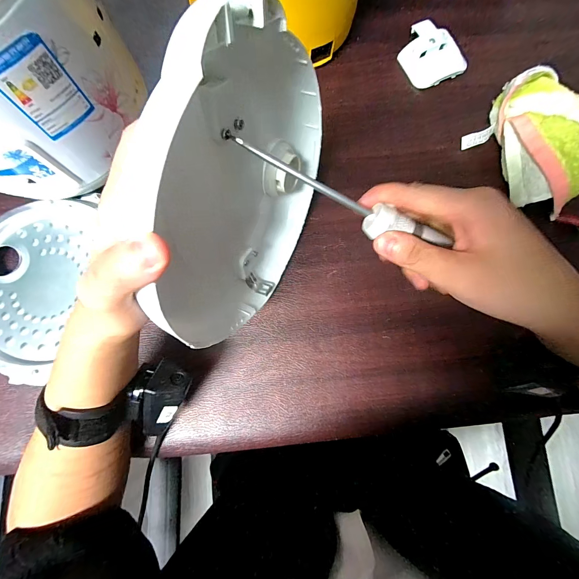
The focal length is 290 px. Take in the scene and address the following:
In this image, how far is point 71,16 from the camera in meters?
0.210

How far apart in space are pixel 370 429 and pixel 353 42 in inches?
19.10

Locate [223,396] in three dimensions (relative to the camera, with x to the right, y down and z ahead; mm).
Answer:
(-69, 114, 306)

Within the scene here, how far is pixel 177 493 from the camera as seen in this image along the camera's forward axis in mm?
399

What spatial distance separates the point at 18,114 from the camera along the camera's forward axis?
21.7 cm

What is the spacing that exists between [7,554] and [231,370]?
8.08 inches

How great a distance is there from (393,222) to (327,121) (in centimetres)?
24.4

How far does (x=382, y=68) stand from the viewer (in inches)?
14.83

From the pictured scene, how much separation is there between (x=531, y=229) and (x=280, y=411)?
260 mm

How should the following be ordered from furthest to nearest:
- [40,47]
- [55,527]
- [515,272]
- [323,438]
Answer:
1. [323,438]
2. [55,527]
3. [40,47]
4. [515,272]

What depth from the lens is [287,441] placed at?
29.9 centimetres

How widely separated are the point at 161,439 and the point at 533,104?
54.6 centimetres

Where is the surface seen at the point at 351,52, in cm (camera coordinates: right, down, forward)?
(8.3, -31.3, 38.0)

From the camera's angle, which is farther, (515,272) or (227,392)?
(227,392)

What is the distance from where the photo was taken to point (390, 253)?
7.12 inches

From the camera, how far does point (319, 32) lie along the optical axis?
33.6 cm

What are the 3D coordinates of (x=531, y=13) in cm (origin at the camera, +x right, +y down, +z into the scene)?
(33.9, -38.6, 39.7)

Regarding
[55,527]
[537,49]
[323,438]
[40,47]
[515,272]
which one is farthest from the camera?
[537,49]

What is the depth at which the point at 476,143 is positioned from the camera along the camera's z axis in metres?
0.347

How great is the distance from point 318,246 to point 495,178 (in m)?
0.235

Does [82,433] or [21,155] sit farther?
[21,155]

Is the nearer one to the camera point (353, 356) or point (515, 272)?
point (515, 272)

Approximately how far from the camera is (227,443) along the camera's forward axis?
0.298 m
